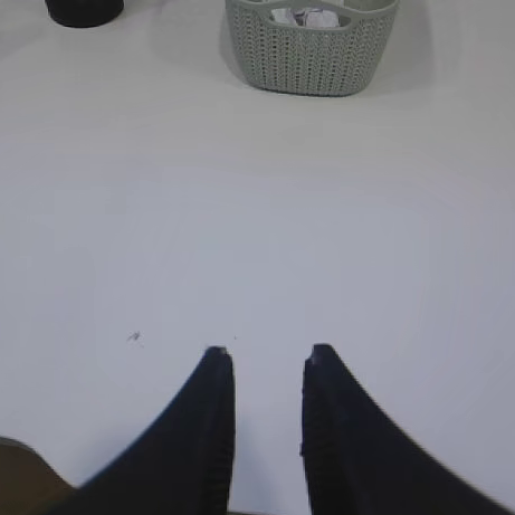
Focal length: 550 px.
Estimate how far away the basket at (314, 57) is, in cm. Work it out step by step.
Real span ≈ 13.3 cm
Edge pixels: (232, 48), (384, 48)
Span in pixels = 384 - 232 = 152 px
Distance from the camera = focal length * real span / span in pixels = 550 * 13.3 / 152 = 48.1 cm
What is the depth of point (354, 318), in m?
0.37
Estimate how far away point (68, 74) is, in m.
0.53
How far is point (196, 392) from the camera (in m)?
0.10
